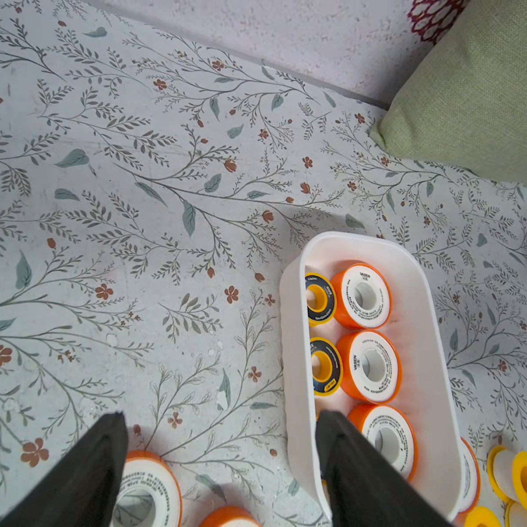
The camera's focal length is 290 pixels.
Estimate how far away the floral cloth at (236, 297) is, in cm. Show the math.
Actual size ≈ 48.0 cm
Edges: (236, 59), (236, 504)
Size in pixels = 504 − 59 = 445 px
Depth = focal length × actual size / size in pixels = 290 × 48.0 / 445 = 31.3 cm
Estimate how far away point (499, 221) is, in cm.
49.9
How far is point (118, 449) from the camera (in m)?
0.09
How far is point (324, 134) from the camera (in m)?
0.42
